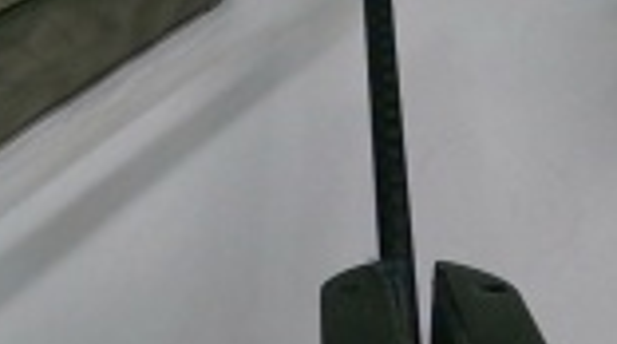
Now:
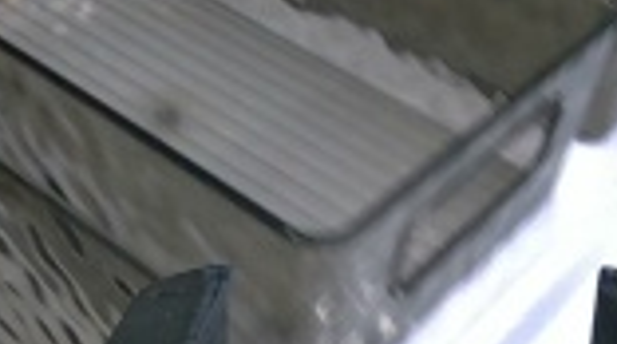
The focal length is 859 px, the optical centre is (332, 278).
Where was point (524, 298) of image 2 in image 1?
[156, 126]
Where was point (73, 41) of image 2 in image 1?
out of view
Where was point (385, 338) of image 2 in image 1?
out of view
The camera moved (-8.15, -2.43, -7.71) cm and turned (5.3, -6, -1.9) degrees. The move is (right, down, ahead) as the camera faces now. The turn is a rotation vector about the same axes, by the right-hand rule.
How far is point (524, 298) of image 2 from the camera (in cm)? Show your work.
Same point in image 1: (156, 126)
Lens distortion: small
With the camera's turn undone = (156, 126) rotated by (-5.3, 6, 1.9) degrees = (253, 204)
Shift in x = 253 - 524 = -271 px
Pixels from centre = 253 - 332 = -79 px
Depth = (focal length * move right - pixels from centre * move ahead) / shift = (859 * (-8.15) - (-79) * (-7.71)) / (-271) = (-7000.85 - 609.09) / (-271) = -7609.94 / (-271) = 28.1 cm
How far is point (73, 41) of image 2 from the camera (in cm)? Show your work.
Same point in image 1: out of view, so can't triangulate
Depth ~ 35.1 cm
